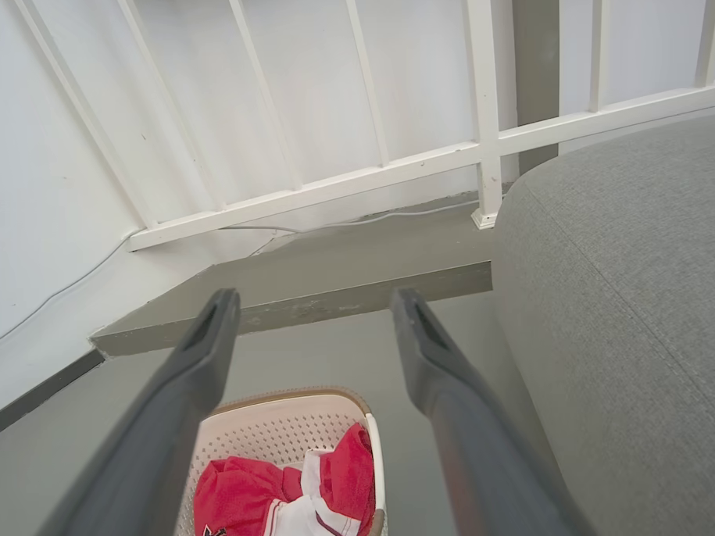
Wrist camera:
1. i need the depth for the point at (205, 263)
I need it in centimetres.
around 105.6cm
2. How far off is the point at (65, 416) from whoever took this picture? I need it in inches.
around 30.7in
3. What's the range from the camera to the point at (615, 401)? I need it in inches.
around 11.0in
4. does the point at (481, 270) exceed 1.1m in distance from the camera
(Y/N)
N
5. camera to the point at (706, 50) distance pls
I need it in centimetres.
around 72.2cm
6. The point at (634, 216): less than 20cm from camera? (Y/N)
N
